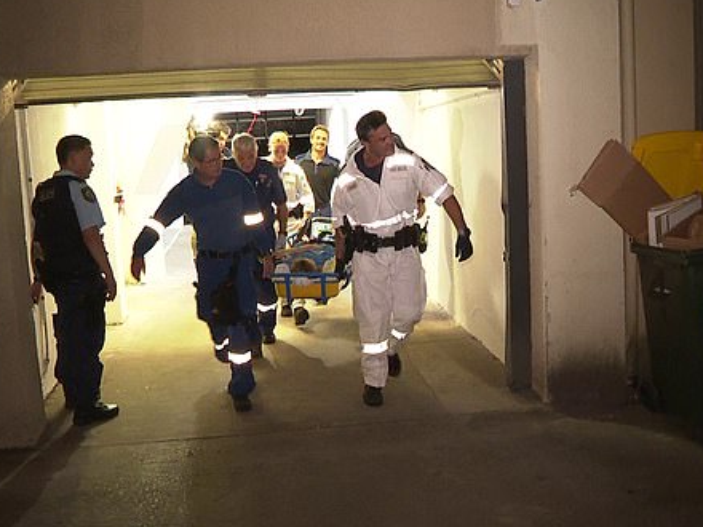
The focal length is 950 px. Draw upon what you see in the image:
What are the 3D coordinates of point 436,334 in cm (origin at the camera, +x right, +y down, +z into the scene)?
(76, 63, 839)

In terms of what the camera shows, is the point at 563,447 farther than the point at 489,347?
No

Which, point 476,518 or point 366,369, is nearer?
point 476,518

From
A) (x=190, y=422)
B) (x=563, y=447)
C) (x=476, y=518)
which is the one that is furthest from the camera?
(x=190, y=422)

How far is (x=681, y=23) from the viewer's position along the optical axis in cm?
573

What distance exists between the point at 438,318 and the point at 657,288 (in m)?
3.69

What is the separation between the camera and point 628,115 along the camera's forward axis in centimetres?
578

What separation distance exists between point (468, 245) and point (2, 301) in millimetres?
2894

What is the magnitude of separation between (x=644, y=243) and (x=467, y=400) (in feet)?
5.30

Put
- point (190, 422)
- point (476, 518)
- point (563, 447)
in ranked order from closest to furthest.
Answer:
point (476, 518) < point (563, 447) < point (190, 422)

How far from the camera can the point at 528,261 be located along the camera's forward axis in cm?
615

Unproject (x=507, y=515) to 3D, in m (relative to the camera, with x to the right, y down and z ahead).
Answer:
(0.74, 1.20, 4.45)

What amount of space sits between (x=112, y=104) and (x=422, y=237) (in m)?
5.19

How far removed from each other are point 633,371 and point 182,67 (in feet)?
11.2

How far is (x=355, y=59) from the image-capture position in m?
5.59

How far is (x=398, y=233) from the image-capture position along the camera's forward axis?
627 cm

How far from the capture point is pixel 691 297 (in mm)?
5254

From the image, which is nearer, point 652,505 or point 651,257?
point 652,505

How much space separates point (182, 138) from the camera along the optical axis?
13304 millimetres

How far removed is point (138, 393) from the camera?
7032mm

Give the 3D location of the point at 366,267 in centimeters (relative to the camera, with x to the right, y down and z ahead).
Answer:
(10, 3, 629)

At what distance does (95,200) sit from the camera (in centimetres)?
609

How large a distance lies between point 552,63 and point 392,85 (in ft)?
4.50
